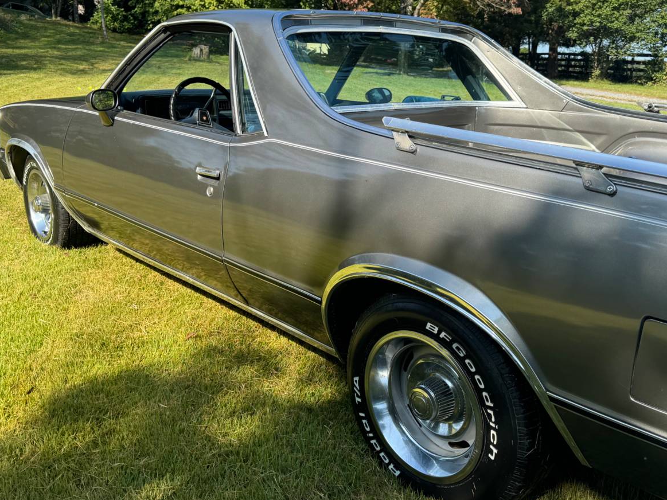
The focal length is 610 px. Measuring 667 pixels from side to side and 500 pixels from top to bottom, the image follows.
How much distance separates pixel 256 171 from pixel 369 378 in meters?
0.94

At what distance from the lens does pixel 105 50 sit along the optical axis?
25339mm

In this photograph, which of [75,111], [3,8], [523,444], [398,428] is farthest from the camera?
[3,8]

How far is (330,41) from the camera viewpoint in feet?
9.80

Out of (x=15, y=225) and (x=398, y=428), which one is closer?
(x=398, y=428)

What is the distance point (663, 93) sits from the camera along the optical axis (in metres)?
23.4

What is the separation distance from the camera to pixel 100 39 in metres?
29.6

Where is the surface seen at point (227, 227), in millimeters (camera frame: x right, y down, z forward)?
(-462, -97, 2687)

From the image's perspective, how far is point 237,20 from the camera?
2.84m

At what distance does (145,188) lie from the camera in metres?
3.13

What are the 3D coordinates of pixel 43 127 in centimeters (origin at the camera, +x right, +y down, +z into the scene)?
(-187, -79, 396)

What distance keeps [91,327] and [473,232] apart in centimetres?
246

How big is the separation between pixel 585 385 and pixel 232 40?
6.99 feet

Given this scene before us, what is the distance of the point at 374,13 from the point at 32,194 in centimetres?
289

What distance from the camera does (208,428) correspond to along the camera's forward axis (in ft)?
8.60

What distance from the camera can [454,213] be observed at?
189cm

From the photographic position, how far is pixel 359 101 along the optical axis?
3.08 meters

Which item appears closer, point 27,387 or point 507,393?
point 507,393

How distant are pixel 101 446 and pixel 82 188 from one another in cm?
177

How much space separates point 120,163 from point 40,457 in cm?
153

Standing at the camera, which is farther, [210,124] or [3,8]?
[3,8]

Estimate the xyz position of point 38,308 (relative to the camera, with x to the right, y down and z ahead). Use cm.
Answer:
(-177, 35, 367)

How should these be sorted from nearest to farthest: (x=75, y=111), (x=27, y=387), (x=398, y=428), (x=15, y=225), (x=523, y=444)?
(x=523, y=444), (x=398, y=428), (x=27, y=387), (x=75, y=111), (x=15, y=225)
